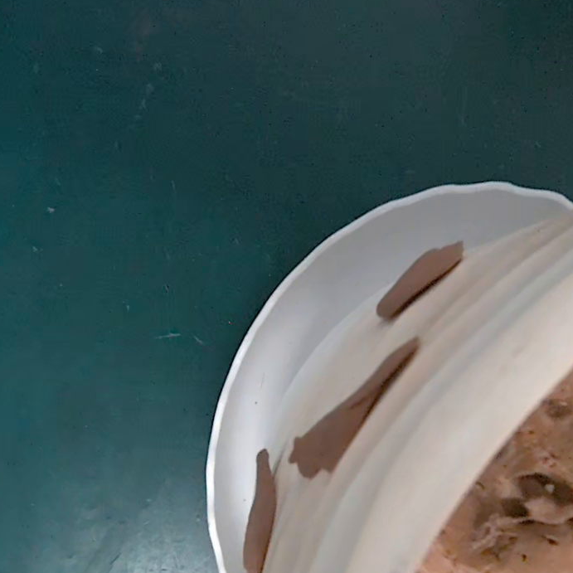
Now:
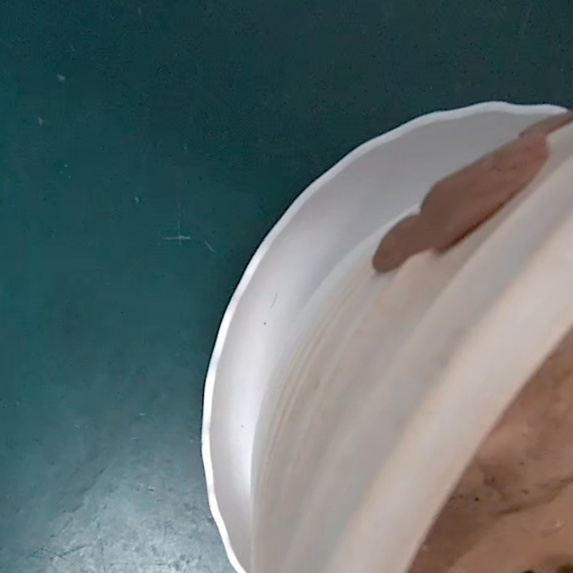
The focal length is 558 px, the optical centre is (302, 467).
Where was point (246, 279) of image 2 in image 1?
[238, 362]
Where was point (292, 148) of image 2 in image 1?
[265, 243]
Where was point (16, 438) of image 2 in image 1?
[33, 537]
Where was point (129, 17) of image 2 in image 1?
[107, 150]
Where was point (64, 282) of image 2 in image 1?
[67, 388]
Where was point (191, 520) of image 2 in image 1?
out of view
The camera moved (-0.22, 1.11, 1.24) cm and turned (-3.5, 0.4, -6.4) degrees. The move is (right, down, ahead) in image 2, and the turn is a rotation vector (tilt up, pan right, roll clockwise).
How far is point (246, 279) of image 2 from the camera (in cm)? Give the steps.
Match in image 1: (238, 362)
Lens distortion: small, but non-square pixels can throw off triangulation
Depth by eye ≈ 20.4 cm
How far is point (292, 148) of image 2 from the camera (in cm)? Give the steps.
Match in image 1: (265, 243)
Lens distortion: small, but non-square pixels can throw off triangulation
Depth by eye ≈ 20.1 cm
